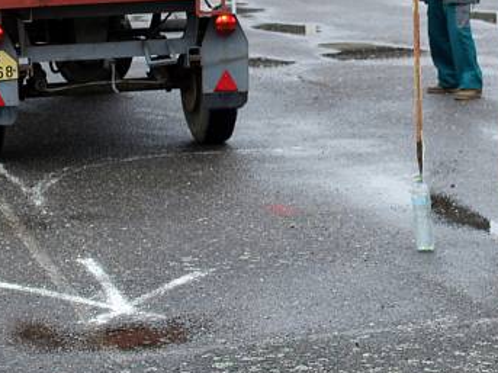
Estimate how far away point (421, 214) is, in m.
8.578
